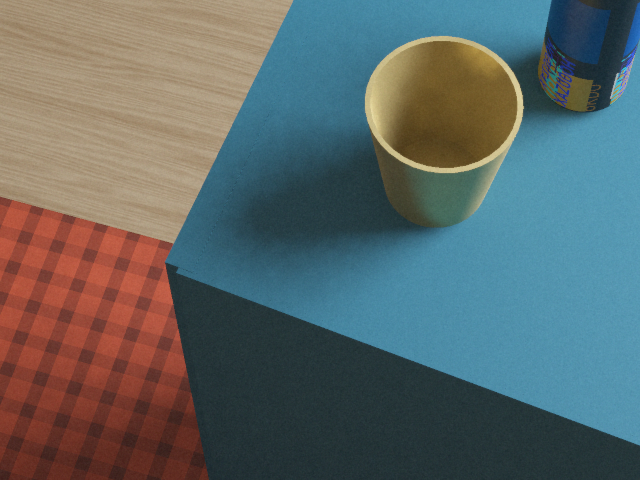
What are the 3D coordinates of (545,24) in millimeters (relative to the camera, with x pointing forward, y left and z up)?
(1074, -137, 131)

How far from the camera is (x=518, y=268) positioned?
3.289 feet

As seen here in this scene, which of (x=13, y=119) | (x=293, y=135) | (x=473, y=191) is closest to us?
(x=473, y=191)

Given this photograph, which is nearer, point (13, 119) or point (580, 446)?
point (580, 446)

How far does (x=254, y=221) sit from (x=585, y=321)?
0.196m

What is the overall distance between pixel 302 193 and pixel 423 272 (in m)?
0.085

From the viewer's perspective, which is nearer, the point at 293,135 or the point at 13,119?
the point at 293,135

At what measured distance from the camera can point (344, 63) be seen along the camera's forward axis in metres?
1.063

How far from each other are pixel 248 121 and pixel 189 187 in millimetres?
1906

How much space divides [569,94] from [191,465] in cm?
86.0

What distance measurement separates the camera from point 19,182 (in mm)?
2950

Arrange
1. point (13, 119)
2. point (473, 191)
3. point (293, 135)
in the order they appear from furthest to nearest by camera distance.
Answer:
point (13, 119), point (293, 135), point (473, 191)

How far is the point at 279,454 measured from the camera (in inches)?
48.07

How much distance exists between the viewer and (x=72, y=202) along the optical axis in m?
2.933

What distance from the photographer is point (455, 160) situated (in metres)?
1.029

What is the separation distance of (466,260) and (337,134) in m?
0.110

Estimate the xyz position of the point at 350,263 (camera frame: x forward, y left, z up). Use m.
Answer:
(1.005, -0.017, -0.013)

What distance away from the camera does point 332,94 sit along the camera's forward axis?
1.053m

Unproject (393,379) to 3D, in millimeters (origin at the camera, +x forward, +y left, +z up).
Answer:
(1014, -42, -80)

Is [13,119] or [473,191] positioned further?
[13,119]

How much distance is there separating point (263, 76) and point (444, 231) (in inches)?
5.80

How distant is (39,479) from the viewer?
5.826 feet

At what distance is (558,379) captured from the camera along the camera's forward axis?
0.973m
